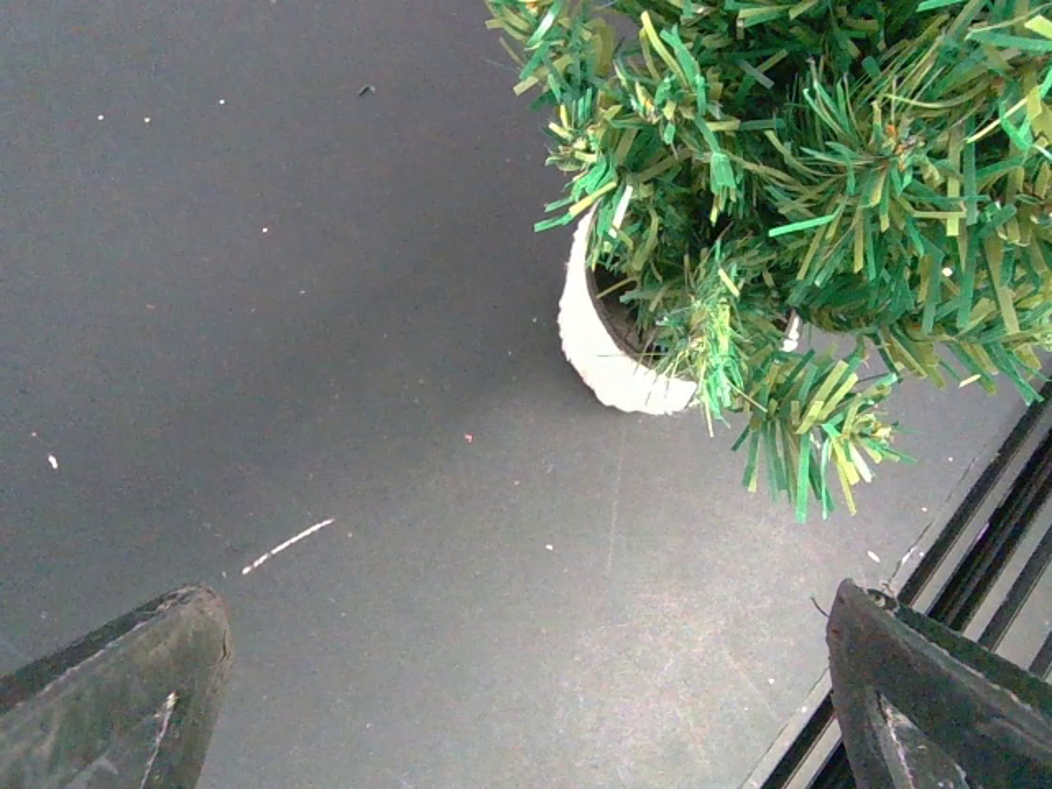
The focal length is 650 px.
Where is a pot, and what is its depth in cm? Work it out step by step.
Position in the image: (609, 365)
Opposite edges: (567, 264), (657, 415)
Size in the image = sqrt((657 - 567)**2 + (415 - 264)**2) = 176 px
Physical size ~ 8.4 cm
Distance from the camera = focal length * physical size / size in the image = 650 * 8.4 / 176 = 31.0 cm
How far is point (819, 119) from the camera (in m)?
0.122
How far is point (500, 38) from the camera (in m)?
0.365
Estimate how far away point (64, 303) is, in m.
0.283
